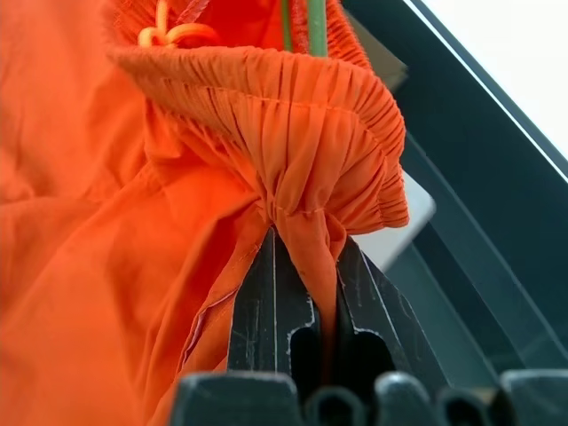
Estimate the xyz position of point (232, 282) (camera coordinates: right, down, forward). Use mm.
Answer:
(-12, 18, 88)

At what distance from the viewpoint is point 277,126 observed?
0.061 metres

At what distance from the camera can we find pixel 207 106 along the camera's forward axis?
71 mm

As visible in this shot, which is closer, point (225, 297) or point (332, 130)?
point (332, 130)

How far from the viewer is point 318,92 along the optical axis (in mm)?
59

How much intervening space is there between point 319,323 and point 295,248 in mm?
14

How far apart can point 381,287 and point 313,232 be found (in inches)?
0.66

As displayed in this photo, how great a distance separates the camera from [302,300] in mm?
62

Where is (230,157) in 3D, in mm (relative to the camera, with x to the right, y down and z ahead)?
(-12, -14, 88)

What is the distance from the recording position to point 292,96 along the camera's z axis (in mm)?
60

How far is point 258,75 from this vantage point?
0.061 m

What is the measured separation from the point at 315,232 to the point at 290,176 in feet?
0.039

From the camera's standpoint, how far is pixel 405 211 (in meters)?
0.093

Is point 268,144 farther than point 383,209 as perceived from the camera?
No

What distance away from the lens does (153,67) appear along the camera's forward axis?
0.247 feet

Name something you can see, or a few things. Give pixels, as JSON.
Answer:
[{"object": "greenish wire", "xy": [317, 21]}]
